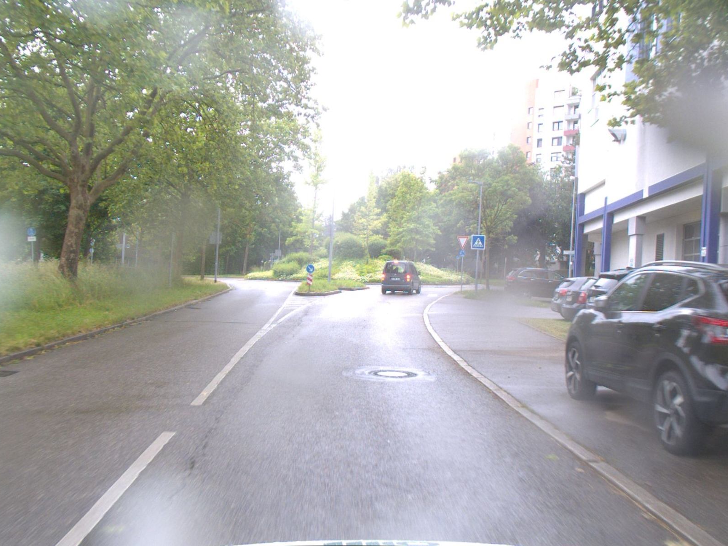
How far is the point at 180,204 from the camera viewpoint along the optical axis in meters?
36.8

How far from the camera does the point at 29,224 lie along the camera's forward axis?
3553cm

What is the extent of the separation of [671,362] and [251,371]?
6376 mm

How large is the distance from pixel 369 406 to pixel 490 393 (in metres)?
1.90

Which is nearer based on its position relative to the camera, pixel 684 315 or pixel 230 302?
pixel 684 315

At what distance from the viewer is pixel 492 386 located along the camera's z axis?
10092 mm

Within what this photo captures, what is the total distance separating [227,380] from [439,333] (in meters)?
8.94

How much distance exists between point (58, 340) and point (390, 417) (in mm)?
8301

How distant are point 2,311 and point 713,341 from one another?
15295 millimetres

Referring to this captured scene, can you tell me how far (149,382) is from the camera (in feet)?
31.7

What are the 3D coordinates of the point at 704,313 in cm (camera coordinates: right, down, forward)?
(269, 30, 589)

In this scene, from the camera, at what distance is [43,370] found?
10669 millimetres

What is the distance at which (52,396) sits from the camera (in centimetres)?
846

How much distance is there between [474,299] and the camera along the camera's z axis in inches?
1556

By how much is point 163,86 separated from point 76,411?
23.5 feet

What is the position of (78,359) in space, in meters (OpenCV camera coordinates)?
(-4.60, 1.33, 11.73)

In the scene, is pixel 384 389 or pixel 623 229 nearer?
pixel 384 389

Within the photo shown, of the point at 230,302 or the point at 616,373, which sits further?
the point at 230,302

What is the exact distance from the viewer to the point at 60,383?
927 cm

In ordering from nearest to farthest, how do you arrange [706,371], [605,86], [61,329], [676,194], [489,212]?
[706,371]
[605,86]
[61,329]
[676,194]
[489,212]

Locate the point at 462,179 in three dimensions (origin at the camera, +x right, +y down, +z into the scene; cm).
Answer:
(651, -586, 4853)

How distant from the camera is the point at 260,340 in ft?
51.7

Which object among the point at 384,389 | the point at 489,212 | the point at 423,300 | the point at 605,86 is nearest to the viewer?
the point at 384,389
